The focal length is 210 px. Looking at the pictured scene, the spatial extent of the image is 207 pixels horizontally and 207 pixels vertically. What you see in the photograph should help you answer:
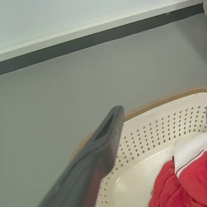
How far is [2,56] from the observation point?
585mm

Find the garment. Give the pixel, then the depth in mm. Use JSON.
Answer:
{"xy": [185, 194], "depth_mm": 335}

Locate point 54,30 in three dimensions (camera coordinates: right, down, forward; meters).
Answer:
(-0.121, -0.187, 0.580)

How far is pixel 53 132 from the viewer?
20.36 inches

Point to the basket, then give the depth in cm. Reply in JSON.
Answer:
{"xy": [189, 92], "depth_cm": 33.8}

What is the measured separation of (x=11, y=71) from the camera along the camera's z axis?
633 millimetres

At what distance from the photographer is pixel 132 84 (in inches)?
21.68

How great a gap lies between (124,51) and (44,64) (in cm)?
22.0

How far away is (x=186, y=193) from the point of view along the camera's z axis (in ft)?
1.094

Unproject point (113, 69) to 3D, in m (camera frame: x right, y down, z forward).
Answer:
(0.028, -0.094, 0.588)

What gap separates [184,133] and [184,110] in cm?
7.2

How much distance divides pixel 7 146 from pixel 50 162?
0.109m

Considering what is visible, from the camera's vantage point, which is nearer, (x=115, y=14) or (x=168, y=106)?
(x=168, y=106)

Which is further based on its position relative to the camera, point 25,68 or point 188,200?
point 25,68

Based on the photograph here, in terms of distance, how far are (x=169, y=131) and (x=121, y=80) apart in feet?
0.710

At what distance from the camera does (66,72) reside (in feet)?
1.990

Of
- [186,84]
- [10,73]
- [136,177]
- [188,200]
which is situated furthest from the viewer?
[10,73]

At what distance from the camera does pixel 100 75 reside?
583 millimetres

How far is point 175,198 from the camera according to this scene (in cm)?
33.7
